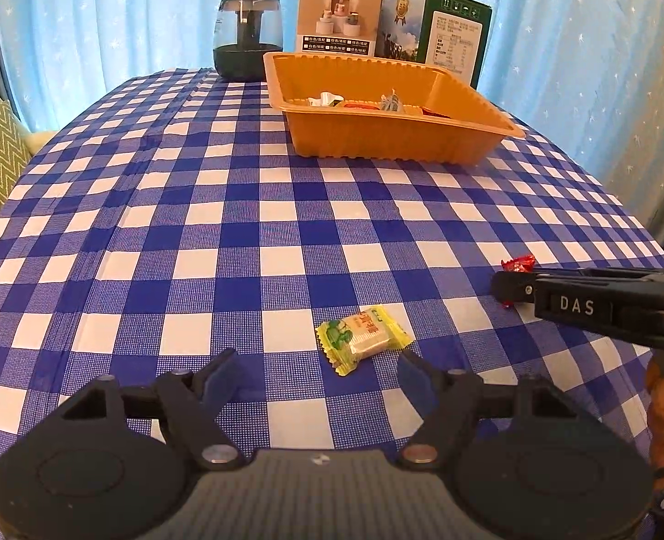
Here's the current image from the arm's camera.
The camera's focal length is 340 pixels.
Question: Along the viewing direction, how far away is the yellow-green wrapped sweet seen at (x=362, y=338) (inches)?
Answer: 6.8

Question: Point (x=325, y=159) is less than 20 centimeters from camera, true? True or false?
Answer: False

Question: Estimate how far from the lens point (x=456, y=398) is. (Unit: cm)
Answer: 8.1

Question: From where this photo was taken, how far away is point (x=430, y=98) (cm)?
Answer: 45.6

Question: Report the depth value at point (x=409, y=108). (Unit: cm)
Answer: 45.9

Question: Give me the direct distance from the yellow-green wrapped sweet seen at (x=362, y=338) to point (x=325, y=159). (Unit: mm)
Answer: 209

